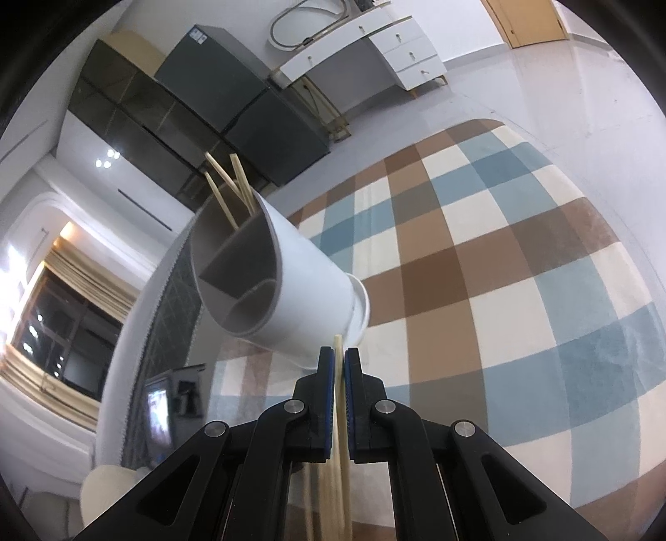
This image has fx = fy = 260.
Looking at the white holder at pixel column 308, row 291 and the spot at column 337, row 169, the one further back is the spot at column 337, row 169.
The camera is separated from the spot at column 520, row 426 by 12.3 centimetres.
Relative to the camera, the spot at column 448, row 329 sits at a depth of 19.8 centimetres.
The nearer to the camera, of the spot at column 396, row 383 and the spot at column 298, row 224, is the spot at column 396, row 383.
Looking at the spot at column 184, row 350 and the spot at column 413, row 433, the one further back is the spot at column 184, row 350.
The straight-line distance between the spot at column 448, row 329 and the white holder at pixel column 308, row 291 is 11.8 centimetres.
